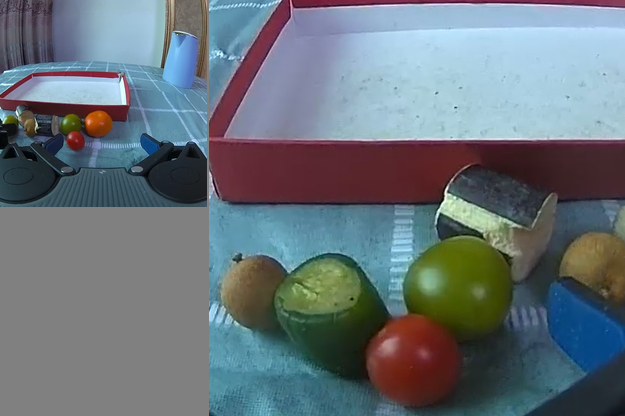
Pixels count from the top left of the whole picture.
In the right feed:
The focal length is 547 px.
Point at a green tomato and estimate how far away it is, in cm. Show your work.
Pixel: (458, 287)
Endpoints: (415, 259), (509, 311)
Size in the image = sqrt((509 - 415)^2 + (311 - 259)^2) = 107 px
Actual size ≈ 3.4 cm
Depth = focal length * actual size / size in the image = 547 * 3.4 / 107 = 17.4 cm
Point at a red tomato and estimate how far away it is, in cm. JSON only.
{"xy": [414, 360], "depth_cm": 14.1}
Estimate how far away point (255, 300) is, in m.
0.167
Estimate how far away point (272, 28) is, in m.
0.332
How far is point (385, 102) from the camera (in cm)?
29.7
